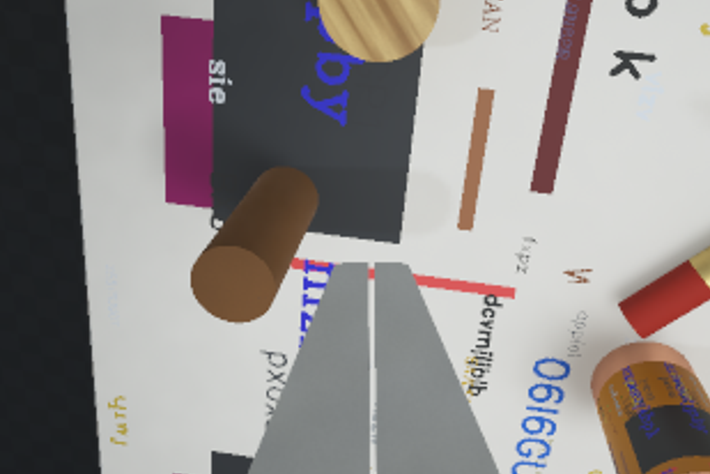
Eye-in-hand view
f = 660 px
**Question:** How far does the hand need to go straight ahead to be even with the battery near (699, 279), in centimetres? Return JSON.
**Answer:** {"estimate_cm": 8.1}

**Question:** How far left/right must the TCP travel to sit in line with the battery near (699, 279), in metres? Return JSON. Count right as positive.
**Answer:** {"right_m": 0.138}

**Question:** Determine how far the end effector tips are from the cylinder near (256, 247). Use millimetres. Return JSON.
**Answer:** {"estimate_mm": 91}

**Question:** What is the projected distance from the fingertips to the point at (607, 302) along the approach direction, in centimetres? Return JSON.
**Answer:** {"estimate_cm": 9.1}

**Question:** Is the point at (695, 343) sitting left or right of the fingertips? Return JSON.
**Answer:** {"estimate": "right"}

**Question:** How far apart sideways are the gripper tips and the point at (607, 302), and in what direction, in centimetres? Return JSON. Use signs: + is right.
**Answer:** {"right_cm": 10.9}

